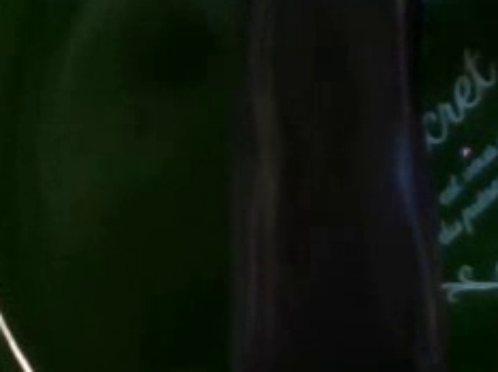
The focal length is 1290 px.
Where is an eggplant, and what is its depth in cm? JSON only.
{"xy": [340, 368], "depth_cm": 21.4}
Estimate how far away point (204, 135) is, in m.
0.259
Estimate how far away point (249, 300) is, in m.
0.221
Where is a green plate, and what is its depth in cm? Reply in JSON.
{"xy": [26, 73], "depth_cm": 26.2}
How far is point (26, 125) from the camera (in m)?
0.264
